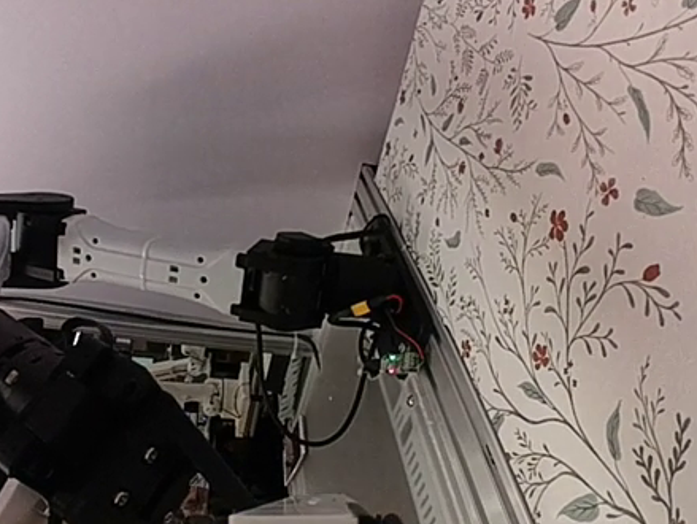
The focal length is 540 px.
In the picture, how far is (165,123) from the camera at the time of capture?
630mm

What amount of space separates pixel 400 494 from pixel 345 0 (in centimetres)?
52.4

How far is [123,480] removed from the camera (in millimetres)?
177

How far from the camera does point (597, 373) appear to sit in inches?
10.02

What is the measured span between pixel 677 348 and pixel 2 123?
0.727 metres

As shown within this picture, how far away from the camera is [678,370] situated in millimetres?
204

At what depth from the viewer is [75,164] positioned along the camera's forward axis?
25.01 inches

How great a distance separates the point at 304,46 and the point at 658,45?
1.487 feet

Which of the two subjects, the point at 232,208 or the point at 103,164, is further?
the point at 232,208

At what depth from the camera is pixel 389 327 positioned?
0.503m

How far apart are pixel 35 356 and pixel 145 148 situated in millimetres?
479

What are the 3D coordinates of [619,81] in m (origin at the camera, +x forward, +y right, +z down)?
(0.255, 0.146, -0.095)

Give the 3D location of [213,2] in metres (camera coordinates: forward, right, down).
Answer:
(0.559, -0.150, -0.298)

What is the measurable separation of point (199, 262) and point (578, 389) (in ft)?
1.108

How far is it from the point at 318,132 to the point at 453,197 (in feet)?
0.906

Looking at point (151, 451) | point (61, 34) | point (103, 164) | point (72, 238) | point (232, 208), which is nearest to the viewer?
point (151, 451)

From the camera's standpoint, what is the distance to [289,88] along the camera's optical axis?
62.9 cm

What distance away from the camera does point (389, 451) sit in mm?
498

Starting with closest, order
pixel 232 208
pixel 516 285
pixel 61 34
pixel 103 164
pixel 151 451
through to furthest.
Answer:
pixel 151 451 < pixel 516 285 < pixel 61 34 < pixel 103 164 < pixel 232 208

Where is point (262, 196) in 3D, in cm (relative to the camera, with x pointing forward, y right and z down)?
(70.7, -11.3, -8.7)

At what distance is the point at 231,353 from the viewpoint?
56.04 inches

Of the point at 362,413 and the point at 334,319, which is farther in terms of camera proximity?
the point at 362,413
